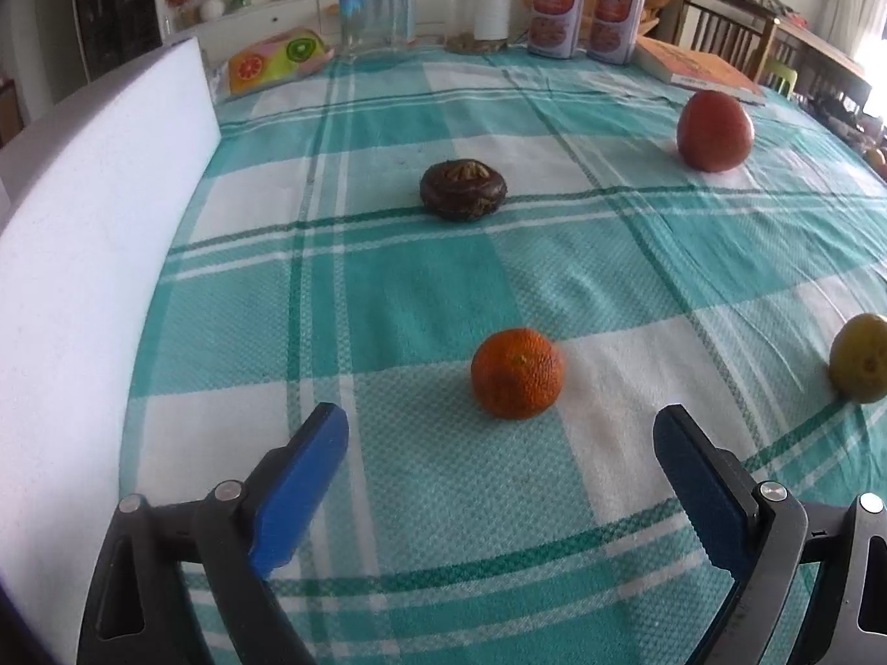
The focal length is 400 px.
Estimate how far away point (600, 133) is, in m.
0.293
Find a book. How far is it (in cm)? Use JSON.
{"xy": [695, 70], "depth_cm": 42.9}
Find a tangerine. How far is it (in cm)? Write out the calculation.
Pixel: (517, 369)
Opposite edges: (471, 373), (564, 373)
Apparent size = 564 − 471 = 93 px
Physical size ≈ 3.2 cm
Depth = focal length × physical size / apparent size = 400 × 3.2 / 93 = 13.8 cm
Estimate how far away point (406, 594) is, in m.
0.095
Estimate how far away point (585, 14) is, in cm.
41.1
